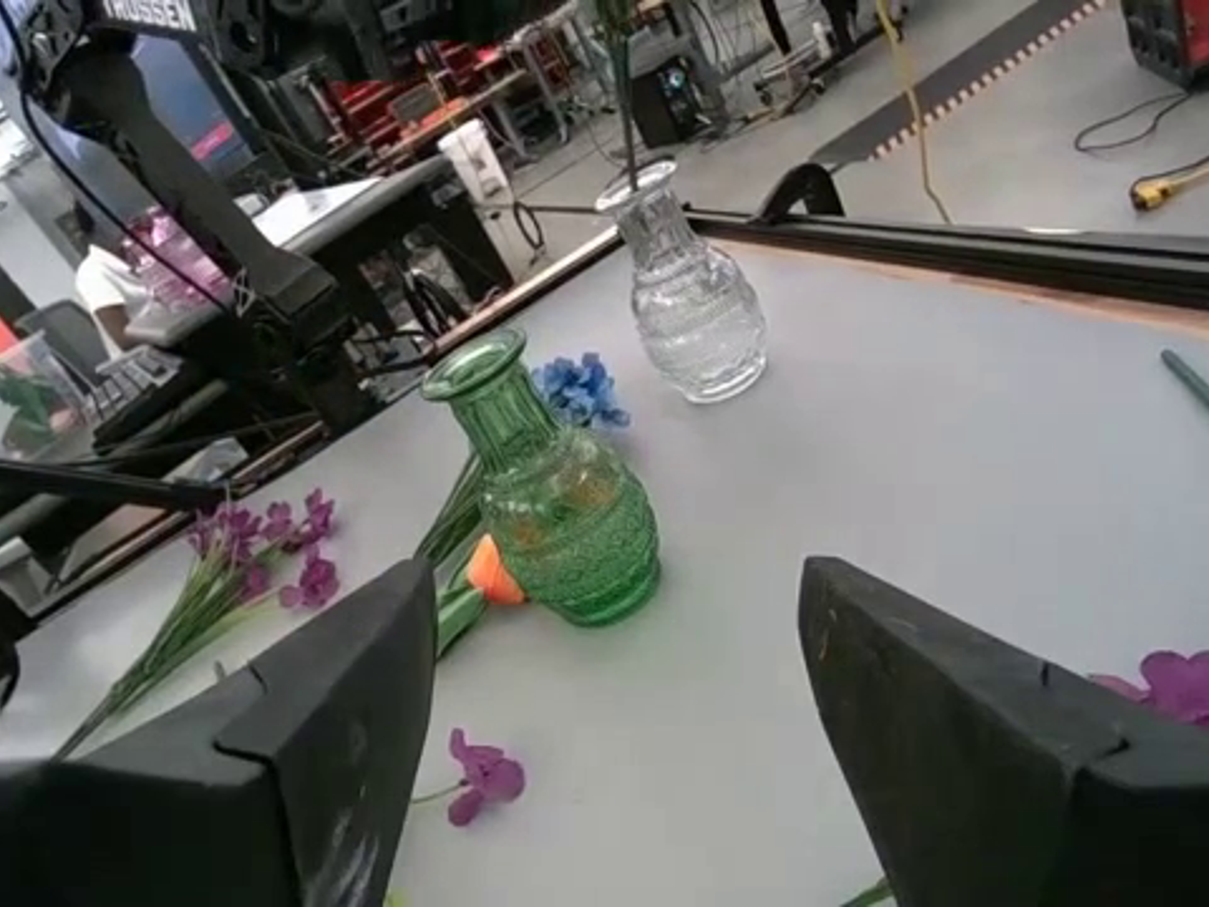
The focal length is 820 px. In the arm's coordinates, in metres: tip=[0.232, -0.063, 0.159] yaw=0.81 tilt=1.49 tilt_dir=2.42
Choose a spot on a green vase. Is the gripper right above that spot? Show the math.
Green vase: pixel (570, 517)
Going straight down, the gripper lands: below the image
Gap right in the image ≈ -0.053 m
Gap up in the image ≈ 0.208 m
Image right, in the arm's axes = (cos(yaw), sin(yaw)) = (cos(0.81), sin(0.81)) = (0.689, 0.724)
Image up, in the arm's axes = (-sin(yaw), cos(yaw)) = (-0.724, 0.689)
Move = gap right · image right + gap up · image up = -0.053 · (0.689, 0.724) + 0.208 · (-0.724, 0.689) = (-0.187, 0.105) m
Goal = tip + move = (0.232, -0.063) + (-0.187, 0.105) = (0.045, 0.042) m
Distance to move = √((-0.187)² + 0.105²) = 0.214 m
Lined up (within 0.02 m)? 0.214 ≥ 0.02, so no
